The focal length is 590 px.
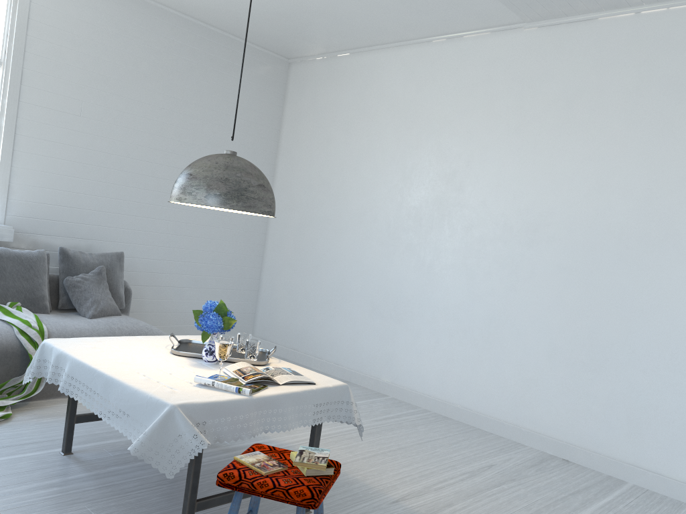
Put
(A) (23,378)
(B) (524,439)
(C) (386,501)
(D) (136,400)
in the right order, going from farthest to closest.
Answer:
(B) (524,439) → (A) (23,378) → (C) (386,501) → (D) (136,400)

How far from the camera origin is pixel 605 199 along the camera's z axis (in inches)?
188

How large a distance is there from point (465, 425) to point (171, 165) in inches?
162

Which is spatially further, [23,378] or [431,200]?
[431,200]

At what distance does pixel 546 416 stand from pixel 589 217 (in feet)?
5.58

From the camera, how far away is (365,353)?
638 centimetres

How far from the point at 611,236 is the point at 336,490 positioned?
2.93 metres

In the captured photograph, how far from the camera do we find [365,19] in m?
5.80

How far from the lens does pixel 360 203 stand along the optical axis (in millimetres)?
6560

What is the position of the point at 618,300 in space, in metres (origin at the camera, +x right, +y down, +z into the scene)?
(2.17, 0.25, 4.67)

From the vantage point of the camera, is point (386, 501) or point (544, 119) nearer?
point (386, 501)

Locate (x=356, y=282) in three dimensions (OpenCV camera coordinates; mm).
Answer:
(144, 158, 6532)

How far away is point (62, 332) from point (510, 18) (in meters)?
4.63

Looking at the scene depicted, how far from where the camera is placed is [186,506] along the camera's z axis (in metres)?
2.68

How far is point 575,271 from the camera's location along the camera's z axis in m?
4.91

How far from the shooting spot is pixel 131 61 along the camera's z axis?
6057 mm

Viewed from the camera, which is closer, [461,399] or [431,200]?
[461,399]

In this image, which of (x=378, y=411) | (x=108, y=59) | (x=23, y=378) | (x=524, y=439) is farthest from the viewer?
(x=108, y=59)

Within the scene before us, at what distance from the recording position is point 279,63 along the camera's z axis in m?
7.42

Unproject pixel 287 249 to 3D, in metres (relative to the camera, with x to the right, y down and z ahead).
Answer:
(-0.68, -0.22, 7.32)

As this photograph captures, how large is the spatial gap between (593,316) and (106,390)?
3.71 meters

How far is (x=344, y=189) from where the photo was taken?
6738 mm

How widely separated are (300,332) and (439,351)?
196 centimetres
